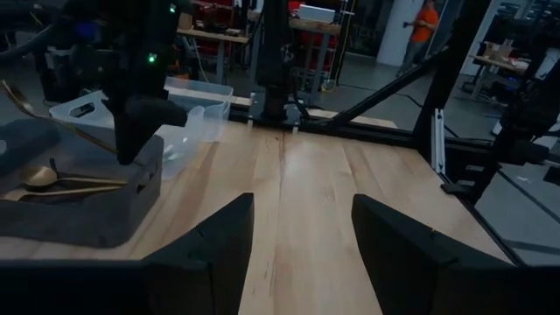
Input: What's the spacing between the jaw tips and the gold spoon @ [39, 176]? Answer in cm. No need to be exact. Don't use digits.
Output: forty-three centimetres
